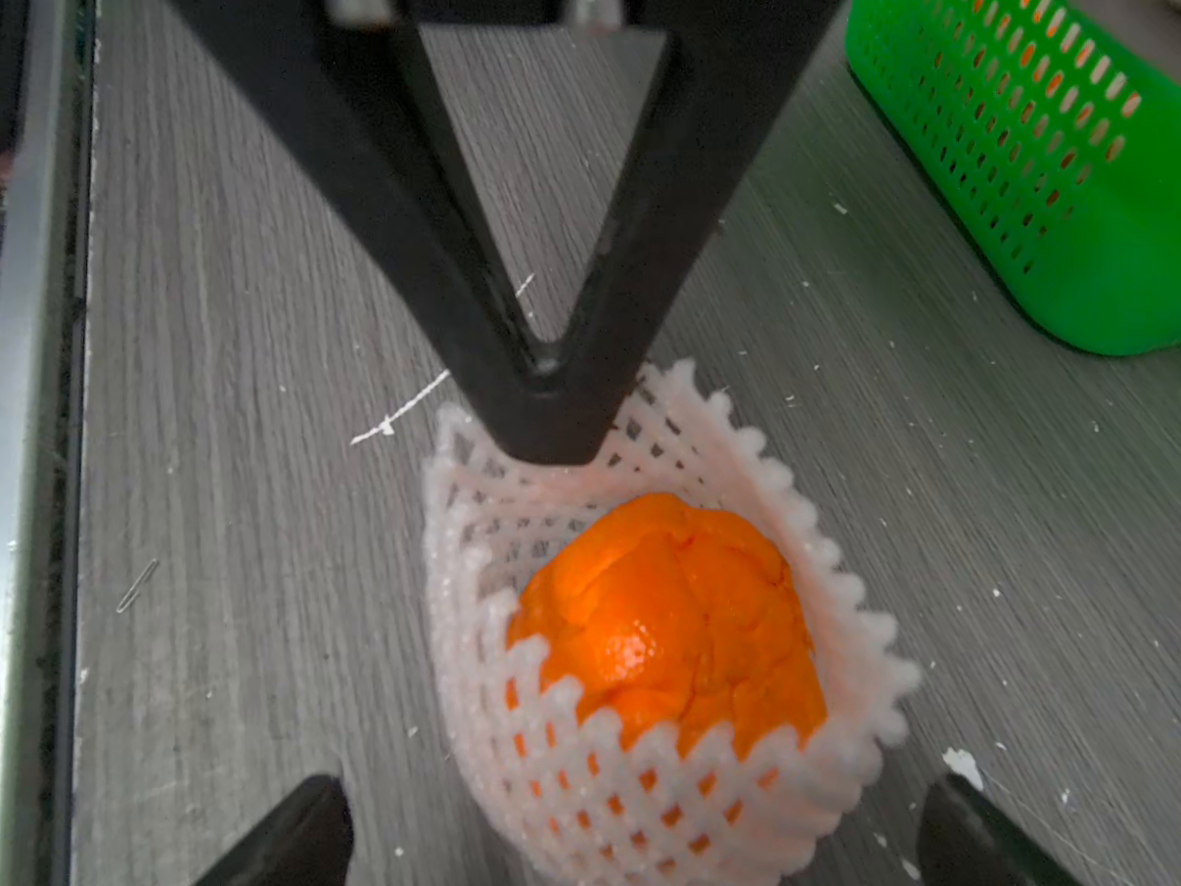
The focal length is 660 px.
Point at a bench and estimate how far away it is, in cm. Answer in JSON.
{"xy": [1165, 650], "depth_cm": 19.1}
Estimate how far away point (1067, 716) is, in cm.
17.6
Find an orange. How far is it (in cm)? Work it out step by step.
Pixel: (665, 610)
Edge pixels: (604, 709), (787, 563)
Span in the image = √((787 − 604)² + (709 − 563)²) = 234 px
True span ≈ 4.1 cm
Distance = focal length × true span / span in the image = 660 × 4.1 / 234 = 11.6 cm
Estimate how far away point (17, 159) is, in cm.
20.8
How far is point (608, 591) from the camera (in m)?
0.113
